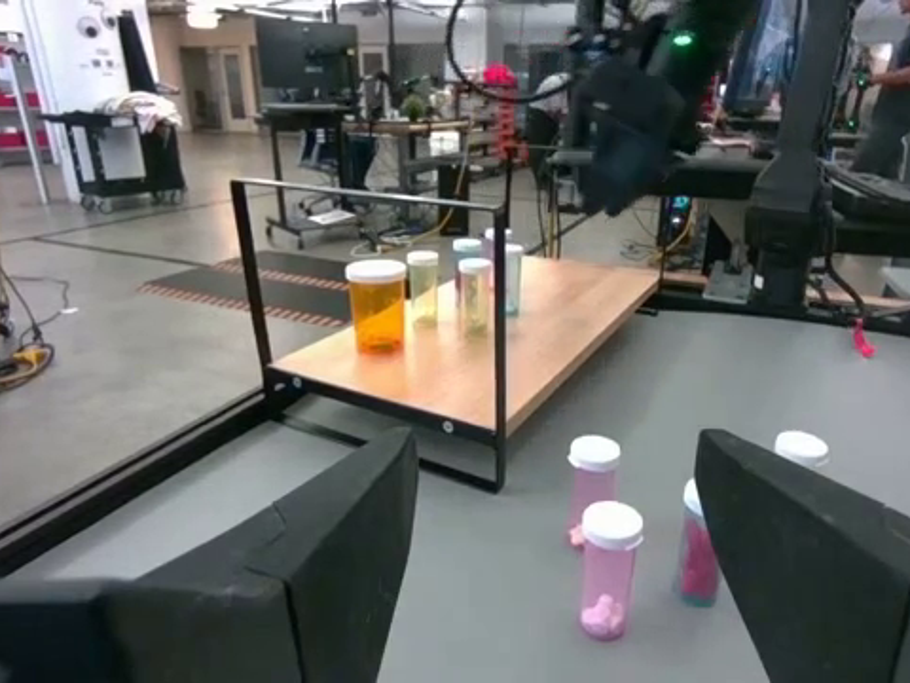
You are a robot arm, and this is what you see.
1. On a mirror-reversed display of this view, which side of the pink-filled medicine bottle at pixel (698, 575) would the yellowish bottle at pixel (374, 276) show up on, right or left? Return JSON.
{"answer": "right"}
2. Pulled directly away from the camera, would the pink-filled medicine bottle at pixel (698, 575) lead the way ahead of the yellowish bottle at pixel (374, 276)? Return JSON.
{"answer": "no"}
3. Consider two statements: the yellowish bottle at pixel (374, 276) is to the right of the pink-filled medicine bottle at pixel (698, 575), and the yellowish bottle at pixel (374, 276) is to the left of the pink-filled medicine bottle at pixel (698, 575). Which statement fails, the first claim or the second claim? Return JSON.
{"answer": "the first claim"}
4. Would it be incorrect to say the yellowish bottle at pixel (374, 276) sits farther from the lens than the pink-filled medicine bottle at pixel (698, 575)? Return JSON.
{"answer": "no"}
5. Splitting the image down the middle and listing items per half, on which half's list, right or left, does the pink bottle at pixel (609, 518) not appear? Return JSON.
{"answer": "left"}
